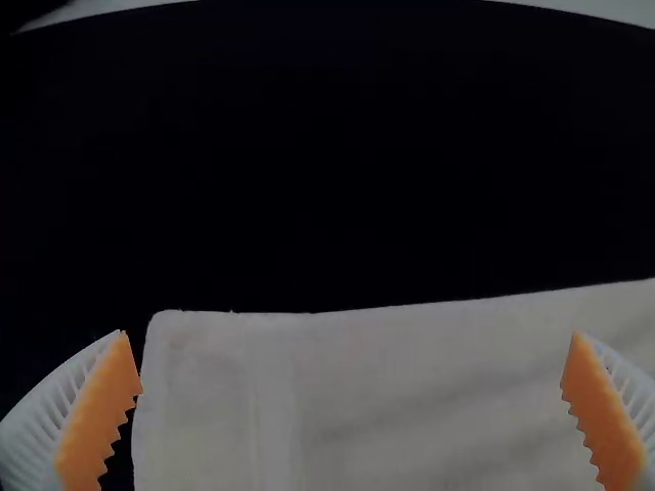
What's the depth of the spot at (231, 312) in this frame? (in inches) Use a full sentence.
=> As far as I can tell, the spot at (231, 312) is 12.8 in from the camera.
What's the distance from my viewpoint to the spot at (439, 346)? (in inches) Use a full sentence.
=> From the viewpoint of this photo, the spot at (439, 346) is 12.8 in away.
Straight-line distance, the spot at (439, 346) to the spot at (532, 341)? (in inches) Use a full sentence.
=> The spot at (439, 346) and the spot at (532, 341) sit about 2.5 in from each other.
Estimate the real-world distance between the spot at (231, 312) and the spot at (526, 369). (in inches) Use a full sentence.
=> The segment joining the spot at (231, 312) and the spot at (526, 369) has a length of 7.1 in.
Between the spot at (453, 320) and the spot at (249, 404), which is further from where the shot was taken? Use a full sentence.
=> Depth comparison of the spot at (249, 404) and the spot at (453, 320): the farther is the spot at (453, 320).
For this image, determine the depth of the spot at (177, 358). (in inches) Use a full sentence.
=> The range from the camera to the spot at (177, 358) is 11.8 in.
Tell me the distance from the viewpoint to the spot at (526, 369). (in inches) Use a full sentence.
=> In camera coordinates, the spot at (526, 369) has a depth of 12.7 in.
